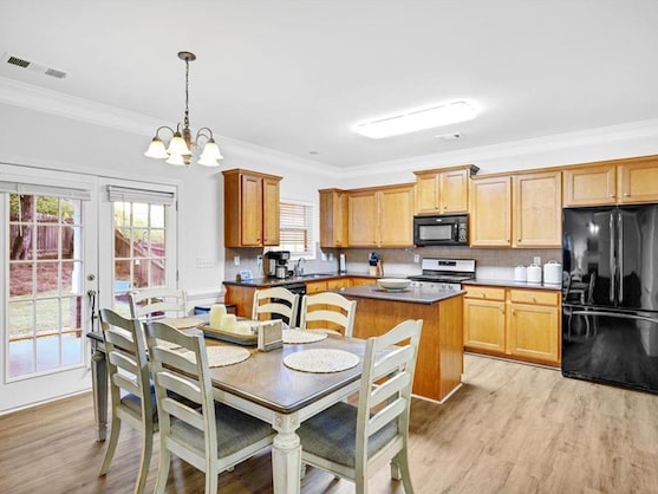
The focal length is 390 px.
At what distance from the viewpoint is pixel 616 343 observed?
3678 millimetres

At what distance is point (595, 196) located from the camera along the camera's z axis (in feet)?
13.8

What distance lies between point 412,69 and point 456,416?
2644mm

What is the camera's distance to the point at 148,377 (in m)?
1.93

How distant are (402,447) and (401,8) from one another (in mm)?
2294

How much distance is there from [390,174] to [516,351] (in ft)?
10.1

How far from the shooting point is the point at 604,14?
7.31ft

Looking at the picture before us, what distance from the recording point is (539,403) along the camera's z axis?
131 inches

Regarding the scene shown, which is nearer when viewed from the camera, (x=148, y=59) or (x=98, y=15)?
(x=98, y=15)

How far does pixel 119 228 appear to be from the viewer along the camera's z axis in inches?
148

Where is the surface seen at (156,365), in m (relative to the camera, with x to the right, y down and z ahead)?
(-0.78, 0.54, 1.76)

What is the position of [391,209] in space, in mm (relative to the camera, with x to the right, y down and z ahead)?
(923, -551, 5817)

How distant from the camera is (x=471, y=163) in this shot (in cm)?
528

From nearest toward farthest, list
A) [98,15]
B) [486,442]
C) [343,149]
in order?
[98,15]
[486,442]
[343,149]

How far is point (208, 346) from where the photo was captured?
218 centimetres

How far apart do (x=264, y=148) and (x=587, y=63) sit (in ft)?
11.6

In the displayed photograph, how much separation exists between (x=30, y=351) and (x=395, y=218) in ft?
14.8

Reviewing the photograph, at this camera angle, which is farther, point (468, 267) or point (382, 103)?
point (468, 267)

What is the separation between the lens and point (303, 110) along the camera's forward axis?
372 cm

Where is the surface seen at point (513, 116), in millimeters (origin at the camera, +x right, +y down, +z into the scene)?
(1837, -1304, 3952)

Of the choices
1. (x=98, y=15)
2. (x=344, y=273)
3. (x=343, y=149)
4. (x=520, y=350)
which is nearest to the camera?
(x=98, y=15)

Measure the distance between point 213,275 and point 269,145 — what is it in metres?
1.80
